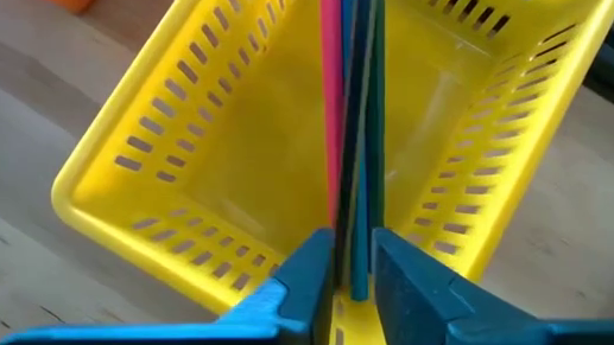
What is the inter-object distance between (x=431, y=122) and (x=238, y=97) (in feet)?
0.277

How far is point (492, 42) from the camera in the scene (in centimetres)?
16.4

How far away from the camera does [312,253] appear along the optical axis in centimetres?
8.6

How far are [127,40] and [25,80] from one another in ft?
0.150

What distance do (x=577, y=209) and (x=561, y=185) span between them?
13 mm

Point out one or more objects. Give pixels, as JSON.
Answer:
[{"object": "yellow bin", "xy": [111, 189]}]

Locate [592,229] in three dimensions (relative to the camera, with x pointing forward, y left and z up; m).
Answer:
(0.162, -0.124, -0.025)

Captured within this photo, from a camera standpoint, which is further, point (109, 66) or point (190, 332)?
point (109, 66)

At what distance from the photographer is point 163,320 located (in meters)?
0.157

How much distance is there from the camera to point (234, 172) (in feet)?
0.536

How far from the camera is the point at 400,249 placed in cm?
8.7

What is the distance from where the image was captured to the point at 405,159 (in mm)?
164

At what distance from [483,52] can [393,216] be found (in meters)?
0.084

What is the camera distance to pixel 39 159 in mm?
163

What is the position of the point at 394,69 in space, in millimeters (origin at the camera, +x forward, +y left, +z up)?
(168, -39, 45)

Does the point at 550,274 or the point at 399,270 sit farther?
the point at 550,274

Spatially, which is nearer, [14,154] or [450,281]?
[450,281]

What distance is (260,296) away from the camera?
2.61 inches
